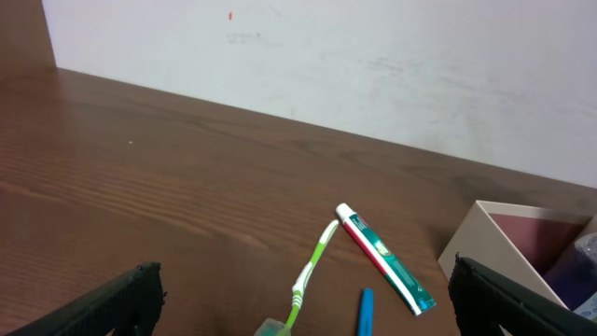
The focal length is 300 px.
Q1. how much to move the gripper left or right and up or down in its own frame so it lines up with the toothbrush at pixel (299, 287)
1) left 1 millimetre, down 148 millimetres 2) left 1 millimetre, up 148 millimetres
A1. 1) left 1 millimetre, down 148 millimetres

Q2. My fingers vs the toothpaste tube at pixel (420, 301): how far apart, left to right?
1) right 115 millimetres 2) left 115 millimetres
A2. 1) right 115 millimetres

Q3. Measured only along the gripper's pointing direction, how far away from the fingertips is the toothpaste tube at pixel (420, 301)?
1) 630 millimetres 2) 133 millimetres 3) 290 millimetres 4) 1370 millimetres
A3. 2) 133 millimetres

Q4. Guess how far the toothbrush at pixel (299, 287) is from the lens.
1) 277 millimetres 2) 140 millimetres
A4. 1) 277 millimetres

